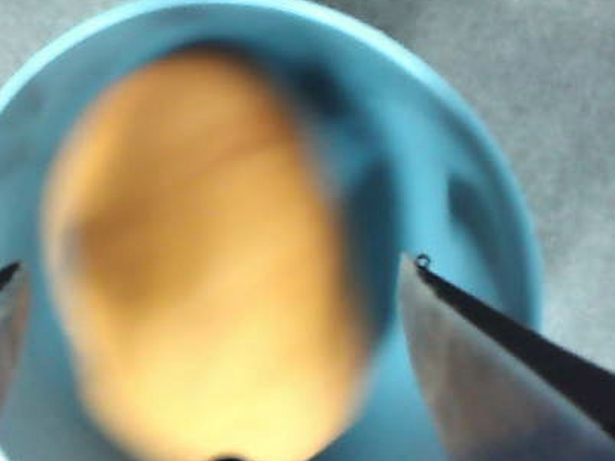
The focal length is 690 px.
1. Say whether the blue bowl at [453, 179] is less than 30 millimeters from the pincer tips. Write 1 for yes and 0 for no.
0
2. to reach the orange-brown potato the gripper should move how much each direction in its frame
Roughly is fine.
I'd say 4 millimeters to the left, 3 millimeters up and 0 millimeters forward.
